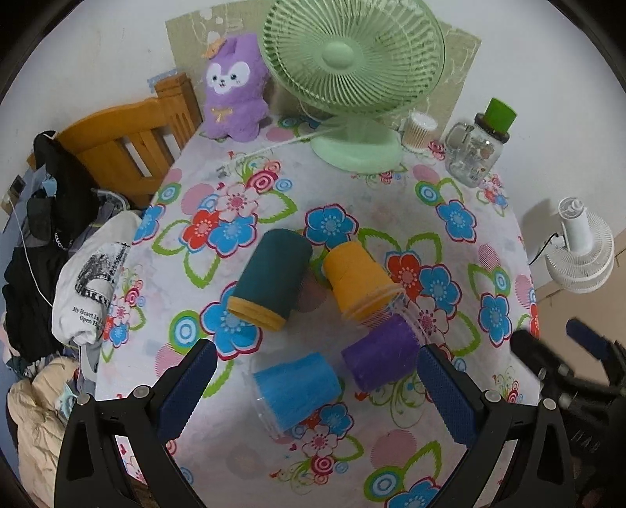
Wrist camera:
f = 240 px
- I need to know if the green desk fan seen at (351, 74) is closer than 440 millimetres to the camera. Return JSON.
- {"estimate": true}
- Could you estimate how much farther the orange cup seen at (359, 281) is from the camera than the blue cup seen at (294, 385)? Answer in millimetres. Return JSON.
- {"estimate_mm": 36}
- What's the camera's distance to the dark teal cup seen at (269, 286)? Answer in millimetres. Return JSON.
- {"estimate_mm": 240}
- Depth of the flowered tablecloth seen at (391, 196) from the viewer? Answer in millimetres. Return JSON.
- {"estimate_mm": 362}
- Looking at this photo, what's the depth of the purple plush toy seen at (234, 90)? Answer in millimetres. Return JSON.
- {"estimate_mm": 312}
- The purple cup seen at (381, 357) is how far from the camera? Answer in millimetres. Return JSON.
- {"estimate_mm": 211}
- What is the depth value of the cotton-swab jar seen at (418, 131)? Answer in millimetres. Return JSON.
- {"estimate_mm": 372}
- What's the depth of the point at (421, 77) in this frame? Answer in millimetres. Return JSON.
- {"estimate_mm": 176}
